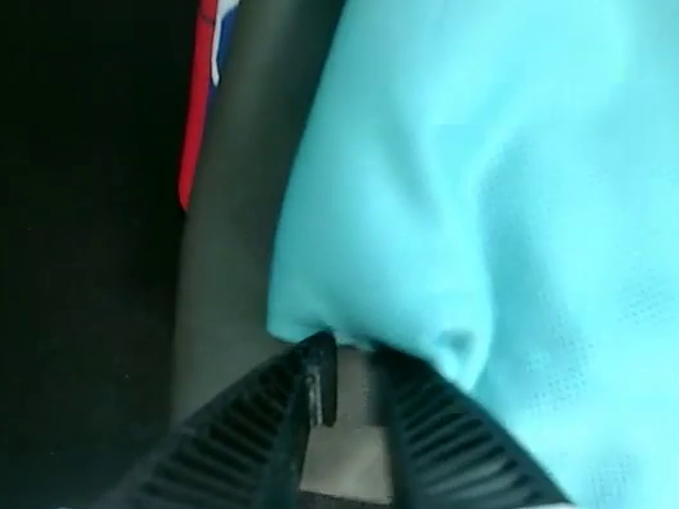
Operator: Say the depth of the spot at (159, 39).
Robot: Roughly 19.2cm.
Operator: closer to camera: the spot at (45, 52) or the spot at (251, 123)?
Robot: The spot at (251, 123).
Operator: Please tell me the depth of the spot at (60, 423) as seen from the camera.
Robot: Roughly 20.3cm.
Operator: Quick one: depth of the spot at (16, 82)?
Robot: Roughly 19.3cm.
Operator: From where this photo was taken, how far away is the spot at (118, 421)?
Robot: Roughly 20.3cm.
